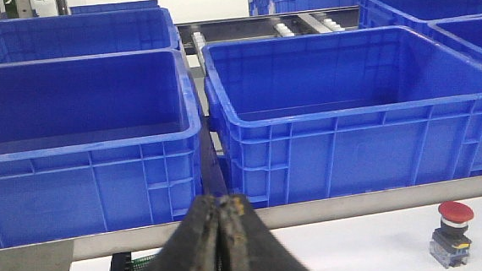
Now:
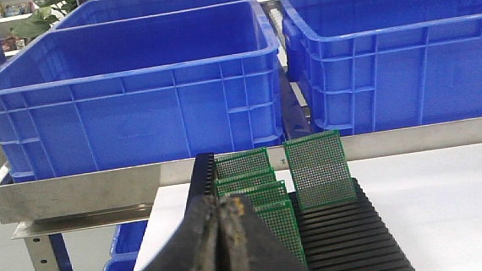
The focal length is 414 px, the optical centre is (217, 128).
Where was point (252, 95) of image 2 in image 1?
[172, 173]
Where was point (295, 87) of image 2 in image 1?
[215, 136]
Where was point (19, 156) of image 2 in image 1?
out of view
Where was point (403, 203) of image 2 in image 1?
out of view
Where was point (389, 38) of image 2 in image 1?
[302, 124]
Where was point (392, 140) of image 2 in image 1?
[303, 211]
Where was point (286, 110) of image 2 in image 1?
[206, 170]
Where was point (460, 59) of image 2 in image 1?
[363, 142]
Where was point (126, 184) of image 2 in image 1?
[35, 259]
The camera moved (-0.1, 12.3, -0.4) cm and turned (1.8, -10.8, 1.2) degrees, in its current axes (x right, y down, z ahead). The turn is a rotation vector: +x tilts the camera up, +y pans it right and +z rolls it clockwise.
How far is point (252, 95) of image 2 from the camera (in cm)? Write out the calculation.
Same point in image 1: (172, 173)
Lens distortion: small
Corrected for the turn = (172, 173) rotated by (-1.8, 10.8, -1.2) degrees = (251, 186)
Shift in y = 186 - 95 = 91 px
Pixels from centre = 186 - 128 = 58 px
Depth = (focal length * move down - pixels from centre * move ahead) / shift = (414 * 12.3 - 58 * (-0.4)) / 91 = (5092.2 - (-23.2)) / 91 = 5115.4 / 91 = 56.2 cm
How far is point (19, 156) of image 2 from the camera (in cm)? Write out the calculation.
Same point in image 1: out of view, so can't triangulate
Depth: about 60.3 cm
